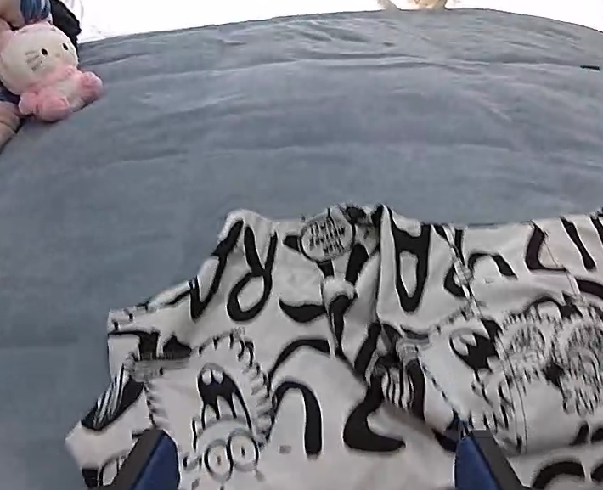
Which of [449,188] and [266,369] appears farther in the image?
[449,188]

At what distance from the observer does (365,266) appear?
1.533ft

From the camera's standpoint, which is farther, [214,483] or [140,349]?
[140,349]

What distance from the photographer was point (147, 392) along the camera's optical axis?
0.370 metres

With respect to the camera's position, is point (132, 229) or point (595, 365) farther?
point (132, 229)

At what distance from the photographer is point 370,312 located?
423 mm

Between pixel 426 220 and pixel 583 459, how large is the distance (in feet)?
1.038

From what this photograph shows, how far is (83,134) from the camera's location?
808 millimetres

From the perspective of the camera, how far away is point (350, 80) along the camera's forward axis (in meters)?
0.883

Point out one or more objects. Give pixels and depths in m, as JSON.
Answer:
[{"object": "Hello Kitty plush", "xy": [45, 67], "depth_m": 0.837}, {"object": "blue bedspread", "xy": [312, 139], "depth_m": 0.718}]

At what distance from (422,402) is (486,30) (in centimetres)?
106.6

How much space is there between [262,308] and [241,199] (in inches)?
7.99

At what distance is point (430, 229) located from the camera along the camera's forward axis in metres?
0.490

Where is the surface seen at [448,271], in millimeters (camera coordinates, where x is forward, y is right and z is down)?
(442, 128, 21)

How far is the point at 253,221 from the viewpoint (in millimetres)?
517

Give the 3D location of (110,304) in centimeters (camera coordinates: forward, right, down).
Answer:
(48.5, -18.6, 5.5)

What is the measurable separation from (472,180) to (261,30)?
81.0cm

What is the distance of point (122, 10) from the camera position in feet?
3.787
